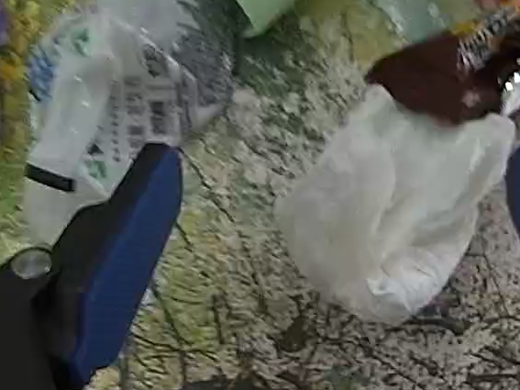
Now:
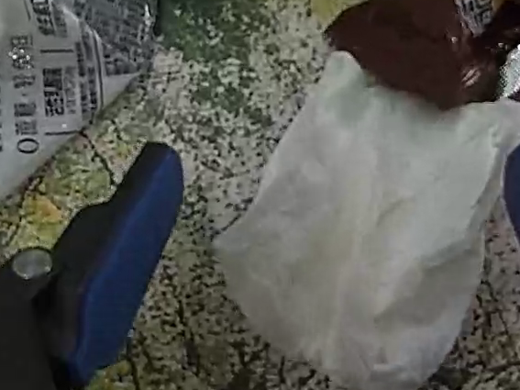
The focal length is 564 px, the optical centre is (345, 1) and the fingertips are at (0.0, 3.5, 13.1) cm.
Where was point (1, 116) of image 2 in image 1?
[118, 135]
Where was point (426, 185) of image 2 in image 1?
[432, 179]
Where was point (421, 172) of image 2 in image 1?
[430, 169]
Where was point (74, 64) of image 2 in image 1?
[174, 98]
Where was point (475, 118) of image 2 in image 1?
[471, 130]
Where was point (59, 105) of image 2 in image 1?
[162, 127]
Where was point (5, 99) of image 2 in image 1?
[121, 123]
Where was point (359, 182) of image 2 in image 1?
[379, 175]
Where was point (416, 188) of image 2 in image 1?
[425, 181]
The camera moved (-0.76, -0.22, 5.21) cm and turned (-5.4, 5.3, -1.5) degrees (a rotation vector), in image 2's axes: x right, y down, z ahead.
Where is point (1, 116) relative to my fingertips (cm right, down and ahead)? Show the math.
Same point in image 1: (118, 135)
Lens distortion: too large to triangulate
Depth ~ 12.2 cm
Right of the camera ~ -8.7 cm
Down from the camera ~ 2.9 cm
Offset = (right, down, depth) - fingertips = (-8.7, 2.9, 12.2) - (0.0, 3.5, 13.1) = (-8.7, -0.6, -0.9) cm
Would closing now pinch that exact spot? no
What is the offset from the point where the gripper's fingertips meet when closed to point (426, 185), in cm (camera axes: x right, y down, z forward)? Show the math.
Same point in image 1: (432, 179)
Lens distortion: small
Corrected for the turn = (432, 179) rotated by (5.4, -5.3, 1.5) degrees = (374, 122)
Disparity in y = 122 - 185 = -63 px
Pixels from centre = 122 - 1 = 121 px
Depth = (focal length * move down - pixels from centre * move ahead) / disparity = (564 * (-0.22) - 121 * 5.21) / (-63) = (-124.08 - 630.41) / (-63) = -754.49 / (-63) = 12.0 cm
Right of the camera ~ 1.8 cm
Down from the camera ~ 4.1 cm
Offset = (right, down, depth) - fingertips = (1.8, 4.1, 12.0) - (0.0, 3.5, 13.1) = (1.8, 0.6, -1.1) cm
Would closing now pinch that exact spot? yes
